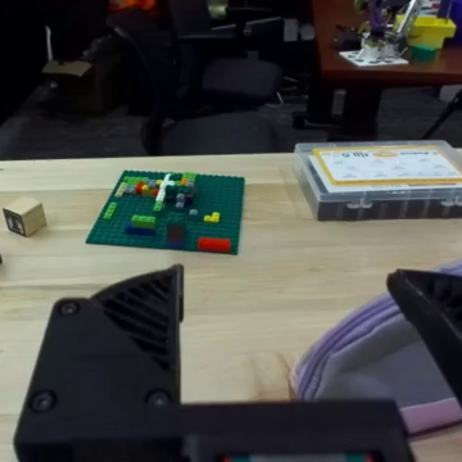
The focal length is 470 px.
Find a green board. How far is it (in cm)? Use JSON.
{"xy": [220, 190], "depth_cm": 57.4}
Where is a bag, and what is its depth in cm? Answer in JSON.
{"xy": [367, 361], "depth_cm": 28.6}
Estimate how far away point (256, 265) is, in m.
0.462
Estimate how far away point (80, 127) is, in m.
2.924
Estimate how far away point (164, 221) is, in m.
0.517
